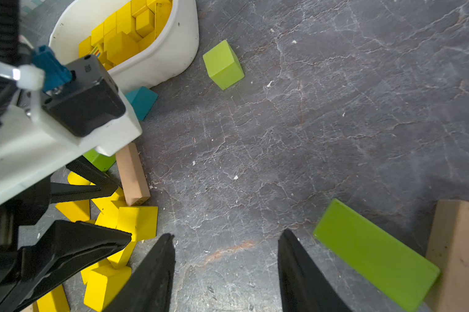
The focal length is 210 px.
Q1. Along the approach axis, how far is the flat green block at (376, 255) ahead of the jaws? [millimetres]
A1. About 18 millimetres.

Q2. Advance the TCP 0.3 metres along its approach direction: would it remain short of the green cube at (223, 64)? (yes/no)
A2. no

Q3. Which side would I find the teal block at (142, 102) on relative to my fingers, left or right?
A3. Going by the photo, left.

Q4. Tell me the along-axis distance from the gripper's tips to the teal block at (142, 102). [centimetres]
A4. 19.1 centimetres from the fingertips.

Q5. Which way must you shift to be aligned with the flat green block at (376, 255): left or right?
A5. Pretty sure it's right.

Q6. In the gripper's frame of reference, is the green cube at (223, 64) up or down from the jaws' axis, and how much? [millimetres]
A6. It's 51 millimetres up.

